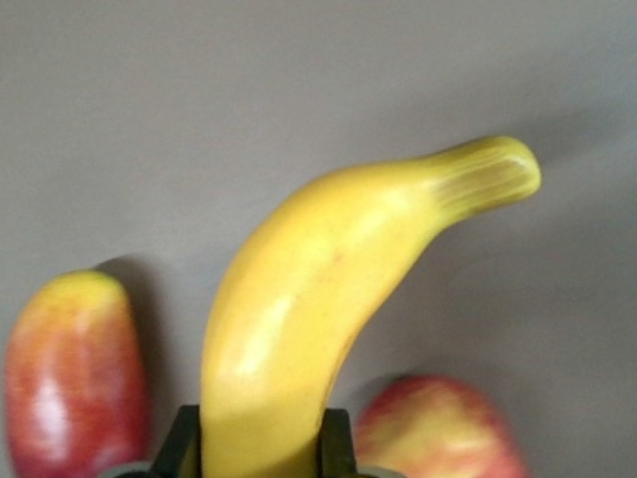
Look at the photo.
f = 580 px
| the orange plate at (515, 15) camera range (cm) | Orange plate not found. |
